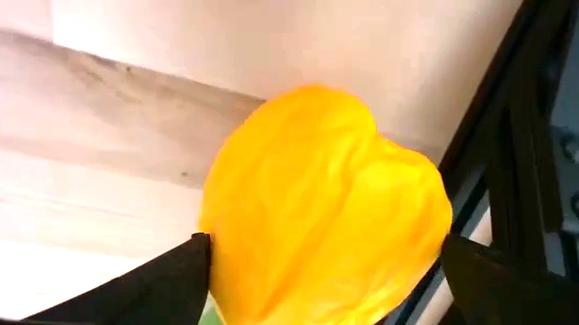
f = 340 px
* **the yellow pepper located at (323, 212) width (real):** 7.7 centimeters
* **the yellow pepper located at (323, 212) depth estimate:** 9.2 centimeters
